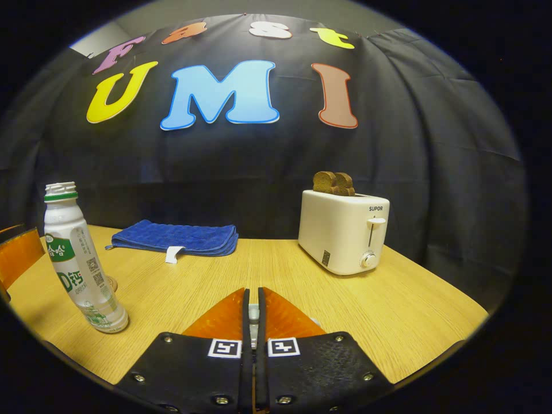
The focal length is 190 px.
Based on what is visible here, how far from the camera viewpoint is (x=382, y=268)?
338 mm

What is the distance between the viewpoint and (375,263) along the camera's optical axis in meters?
0.319

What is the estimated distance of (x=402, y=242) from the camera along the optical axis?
0.522 m

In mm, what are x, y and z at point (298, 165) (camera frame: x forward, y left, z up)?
(524, -69, 136)

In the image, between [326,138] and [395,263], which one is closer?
[395,263]

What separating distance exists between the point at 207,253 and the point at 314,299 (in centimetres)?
26.1

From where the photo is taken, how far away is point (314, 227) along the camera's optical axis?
0.403m

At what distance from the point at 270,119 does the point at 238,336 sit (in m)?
0.542

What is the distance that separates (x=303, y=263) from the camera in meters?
0.386

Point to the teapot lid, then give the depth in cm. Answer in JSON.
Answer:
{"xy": [253, 313], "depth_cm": 9.4}

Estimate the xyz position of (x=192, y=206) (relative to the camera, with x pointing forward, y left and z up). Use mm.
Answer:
(508, 248, 2)

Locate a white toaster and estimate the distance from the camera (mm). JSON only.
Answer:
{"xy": [344, 230], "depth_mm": 305}

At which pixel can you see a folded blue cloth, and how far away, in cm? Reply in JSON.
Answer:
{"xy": [175, 237], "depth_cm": 42.4}

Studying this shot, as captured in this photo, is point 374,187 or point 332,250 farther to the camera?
point 374,187

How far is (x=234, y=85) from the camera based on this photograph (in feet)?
1.438

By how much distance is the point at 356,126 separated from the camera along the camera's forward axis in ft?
1.721

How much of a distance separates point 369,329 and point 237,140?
0.553 m

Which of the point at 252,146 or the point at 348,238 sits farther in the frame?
the point at 252,146

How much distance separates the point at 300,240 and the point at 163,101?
0.643m

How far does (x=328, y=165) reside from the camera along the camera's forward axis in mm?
539
